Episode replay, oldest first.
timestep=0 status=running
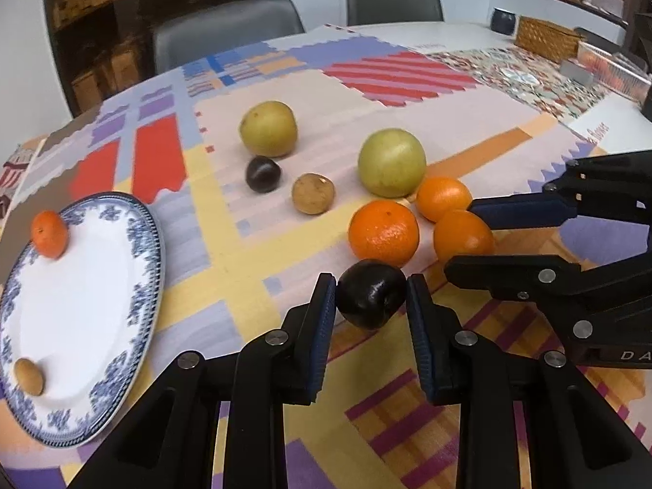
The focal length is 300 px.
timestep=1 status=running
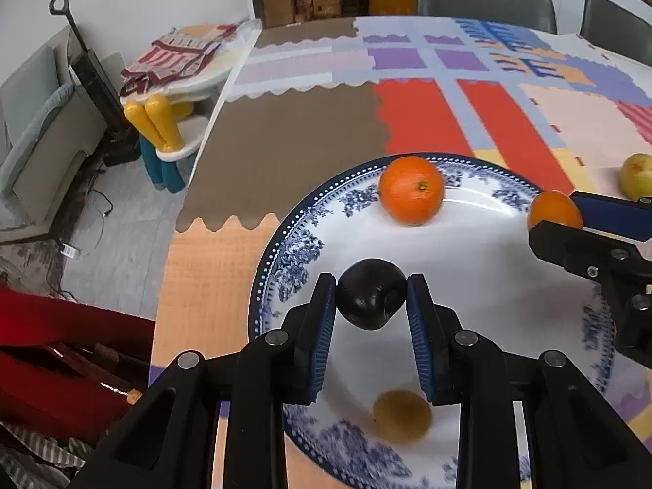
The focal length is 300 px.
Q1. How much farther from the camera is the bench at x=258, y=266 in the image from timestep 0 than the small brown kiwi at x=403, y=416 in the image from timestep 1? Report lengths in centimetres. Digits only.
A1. 6.6

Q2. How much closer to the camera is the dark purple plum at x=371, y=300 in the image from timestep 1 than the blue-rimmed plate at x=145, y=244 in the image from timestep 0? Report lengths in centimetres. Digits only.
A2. 4.7

